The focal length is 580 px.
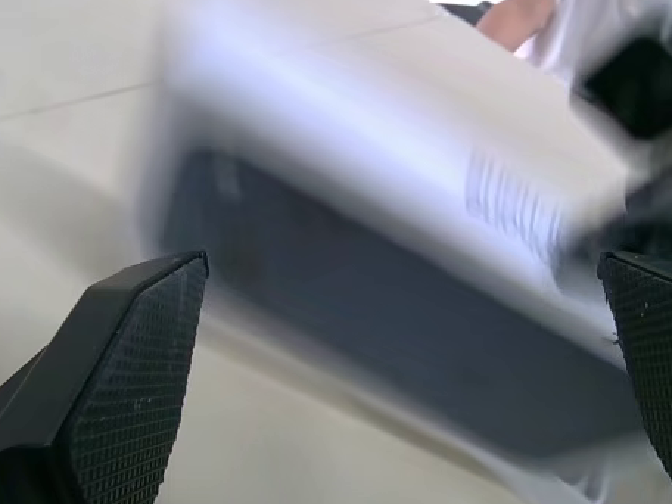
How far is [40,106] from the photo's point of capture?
0.912 ft

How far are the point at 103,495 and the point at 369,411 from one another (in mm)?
166

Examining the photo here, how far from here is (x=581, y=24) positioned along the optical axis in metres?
1.005

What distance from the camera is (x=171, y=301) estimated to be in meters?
0.088

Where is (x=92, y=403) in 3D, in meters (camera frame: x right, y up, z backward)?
(-0.026, -0.016, -0.063)

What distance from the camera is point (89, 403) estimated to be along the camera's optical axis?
63 mm

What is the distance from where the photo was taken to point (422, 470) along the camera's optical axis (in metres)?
0.216

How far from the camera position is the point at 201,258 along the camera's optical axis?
106 mm

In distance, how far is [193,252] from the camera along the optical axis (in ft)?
0.345

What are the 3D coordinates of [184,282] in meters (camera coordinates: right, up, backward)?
(-0.024, -0.005, -0.095)

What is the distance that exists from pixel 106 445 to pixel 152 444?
0.044 ft

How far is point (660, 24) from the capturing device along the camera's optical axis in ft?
0.598

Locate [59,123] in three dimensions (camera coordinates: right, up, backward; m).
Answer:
(-0.131, 0.062, -0.275)

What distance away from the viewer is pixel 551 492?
0.229 metres
